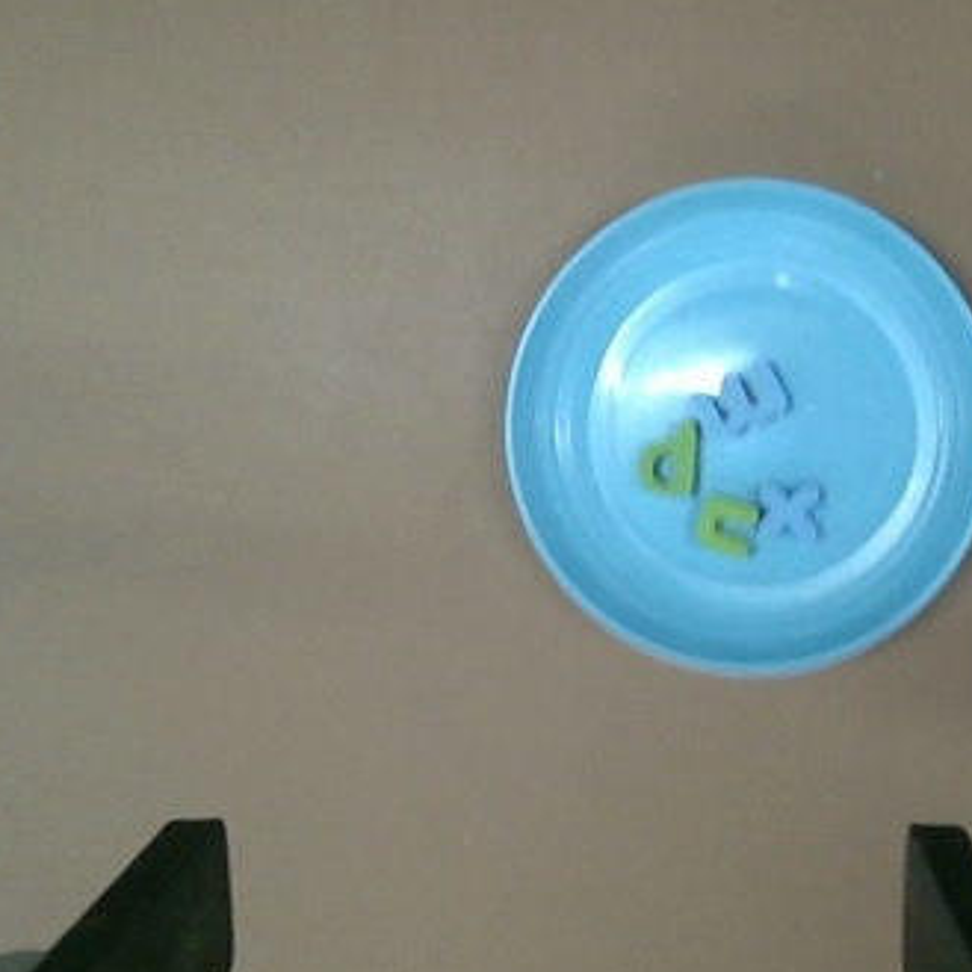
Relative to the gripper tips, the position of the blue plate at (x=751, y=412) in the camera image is higher.
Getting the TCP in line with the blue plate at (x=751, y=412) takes 6cm right and 5cm up.
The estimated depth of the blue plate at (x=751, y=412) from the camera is 48cm.
